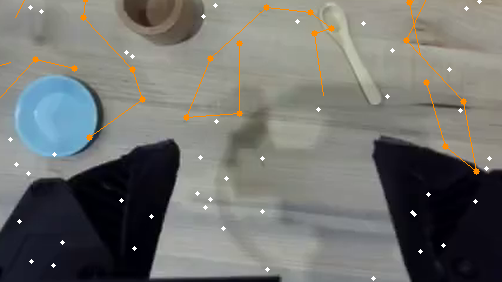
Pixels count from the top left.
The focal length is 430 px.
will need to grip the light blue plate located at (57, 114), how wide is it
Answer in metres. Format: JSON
{"value_m": 0.083}
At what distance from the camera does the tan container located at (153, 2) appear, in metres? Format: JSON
{"value_m": 0.409}
